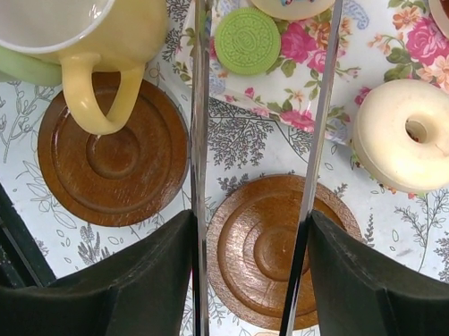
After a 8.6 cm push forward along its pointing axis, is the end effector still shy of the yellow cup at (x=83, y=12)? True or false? true
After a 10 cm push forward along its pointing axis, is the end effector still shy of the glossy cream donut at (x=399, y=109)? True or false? false
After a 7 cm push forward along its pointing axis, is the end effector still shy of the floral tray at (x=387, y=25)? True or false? true
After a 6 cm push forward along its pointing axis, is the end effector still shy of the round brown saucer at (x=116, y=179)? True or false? true
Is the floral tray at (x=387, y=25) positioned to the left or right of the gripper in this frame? For the floral tray at (x=387, y=25), it's right.
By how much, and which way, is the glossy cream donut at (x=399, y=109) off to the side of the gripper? Roughly 3.3 in to the right for the glossy cream donut at (x=399, y=109).
